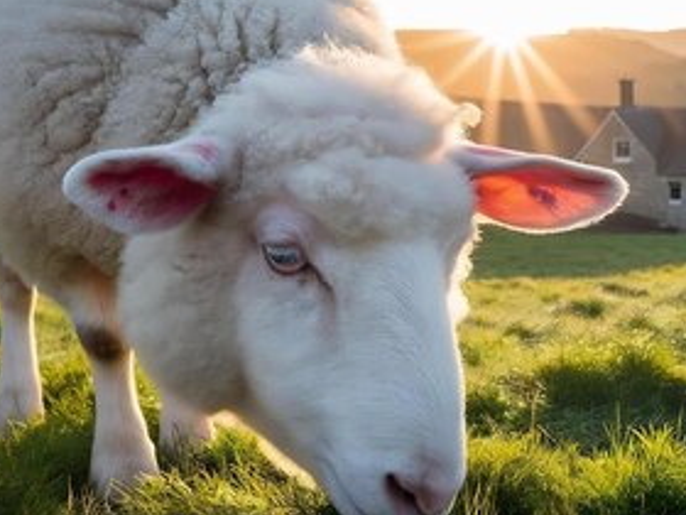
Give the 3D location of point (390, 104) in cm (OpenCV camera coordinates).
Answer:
(14, -44, 294)

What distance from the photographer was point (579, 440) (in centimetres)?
454

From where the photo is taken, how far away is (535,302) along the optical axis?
37.4ft

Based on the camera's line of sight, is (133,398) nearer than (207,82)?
No

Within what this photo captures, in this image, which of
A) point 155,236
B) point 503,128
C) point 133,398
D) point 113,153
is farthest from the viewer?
point 503,128

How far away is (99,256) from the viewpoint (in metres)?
3.82

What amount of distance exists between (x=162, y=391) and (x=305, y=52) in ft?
3.80

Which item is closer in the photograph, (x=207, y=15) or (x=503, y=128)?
(x=207, y=15)

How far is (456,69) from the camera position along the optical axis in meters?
58.4

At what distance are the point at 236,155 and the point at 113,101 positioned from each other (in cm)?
79

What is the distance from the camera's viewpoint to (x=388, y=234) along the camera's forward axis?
269cm

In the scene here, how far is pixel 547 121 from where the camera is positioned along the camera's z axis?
48.7m

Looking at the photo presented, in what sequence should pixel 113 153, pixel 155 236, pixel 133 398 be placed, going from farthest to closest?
pixel 133 398, pixel 155 236, pixel 113 153

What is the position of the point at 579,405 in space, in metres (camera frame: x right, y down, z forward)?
(1.22, 0.76, 5.21)

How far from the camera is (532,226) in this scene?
3416 mm

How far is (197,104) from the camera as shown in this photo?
335cm

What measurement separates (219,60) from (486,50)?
203ft

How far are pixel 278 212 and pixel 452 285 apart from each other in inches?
26.1

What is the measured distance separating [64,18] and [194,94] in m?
0.66

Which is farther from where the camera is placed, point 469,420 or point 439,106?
point 469,420

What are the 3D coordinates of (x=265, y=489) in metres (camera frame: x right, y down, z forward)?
(-0.24, 0.72, 3.24)

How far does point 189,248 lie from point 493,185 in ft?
3.14

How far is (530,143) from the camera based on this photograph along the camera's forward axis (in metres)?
47.2
